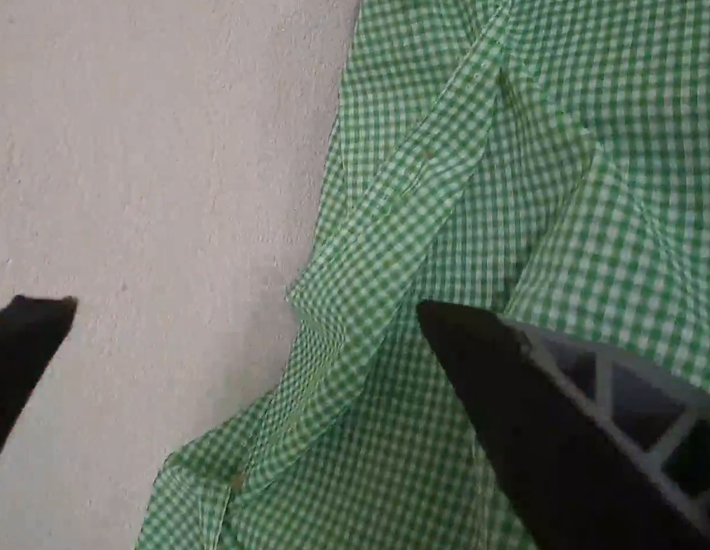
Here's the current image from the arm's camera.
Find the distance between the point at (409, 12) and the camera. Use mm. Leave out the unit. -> 282
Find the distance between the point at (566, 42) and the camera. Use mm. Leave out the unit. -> 260
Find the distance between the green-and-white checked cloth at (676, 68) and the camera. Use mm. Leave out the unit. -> 222
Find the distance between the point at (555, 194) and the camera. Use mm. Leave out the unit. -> 241
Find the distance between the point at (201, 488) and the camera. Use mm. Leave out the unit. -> 324
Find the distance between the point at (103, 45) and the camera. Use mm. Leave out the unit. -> 276
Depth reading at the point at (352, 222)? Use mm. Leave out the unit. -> 309
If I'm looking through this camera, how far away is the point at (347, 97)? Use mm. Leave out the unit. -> 326
